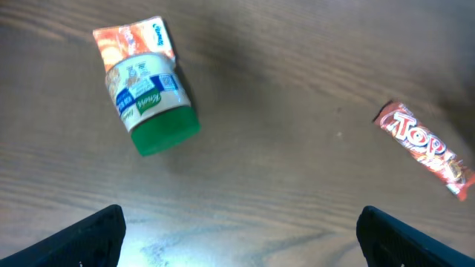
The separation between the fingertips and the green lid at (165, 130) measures 143 mm.
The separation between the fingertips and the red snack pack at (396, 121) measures 334 mm.
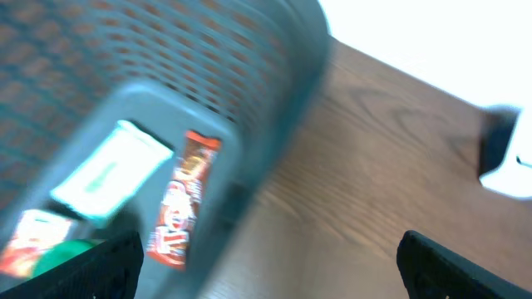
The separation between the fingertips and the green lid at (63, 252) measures 277 mm.
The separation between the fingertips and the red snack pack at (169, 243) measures 285 mm.
